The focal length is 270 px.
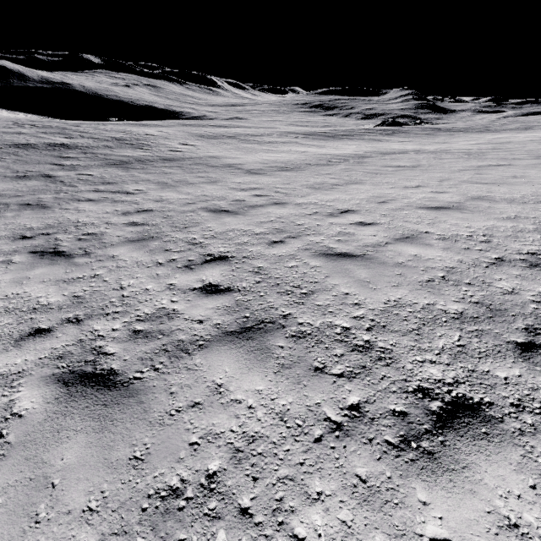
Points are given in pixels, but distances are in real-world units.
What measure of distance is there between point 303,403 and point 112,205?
8.44m

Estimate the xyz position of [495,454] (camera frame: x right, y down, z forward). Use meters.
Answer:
(1.72, 1.41, 2.07)

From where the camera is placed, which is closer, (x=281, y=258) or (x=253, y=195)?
(x=281, y=258)

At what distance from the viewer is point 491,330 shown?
320 cm

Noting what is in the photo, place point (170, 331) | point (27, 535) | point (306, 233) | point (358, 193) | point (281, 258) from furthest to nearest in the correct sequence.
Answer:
point (358, 193) > point (306, 233) > point (281, 258) > point (170, 331) > point (27, 535)

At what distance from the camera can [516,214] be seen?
6.55 m

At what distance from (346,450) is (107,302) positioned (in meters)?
3.74

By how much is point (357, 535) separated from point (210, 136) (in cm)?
2856

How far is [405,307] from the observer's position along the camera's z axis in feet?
12.0

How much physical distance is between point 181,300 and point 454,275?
4277 millimetres

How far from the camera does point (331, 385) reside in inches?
106

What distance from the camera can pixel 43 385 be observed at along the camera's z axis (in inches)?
110

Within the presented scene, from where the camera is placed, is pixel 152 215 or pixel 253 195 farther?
pixel 253 195

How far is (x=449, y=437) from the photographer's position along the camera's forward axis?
2.20 meters

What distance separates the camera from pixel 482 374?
2.68m

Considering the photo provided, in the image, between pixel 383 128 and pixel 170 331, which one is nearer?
pixel 170 331

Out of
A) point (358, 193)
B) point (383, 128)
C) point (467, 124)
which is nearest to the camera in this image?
point (358, 193)

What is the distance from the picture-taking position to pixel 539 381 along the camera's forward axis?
8.46ft

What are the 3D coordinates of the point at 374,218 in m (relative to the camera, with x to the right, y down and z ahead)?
(2.63, -1.31, 6.80)

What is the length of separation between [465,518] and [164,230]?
6.82 m

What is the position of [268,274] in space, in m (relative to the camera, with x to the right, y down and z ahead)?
(-0.04, 0.06, 4.60)

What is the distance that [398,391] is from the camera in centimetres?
258

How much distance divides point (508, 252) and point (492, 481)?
4.39 m
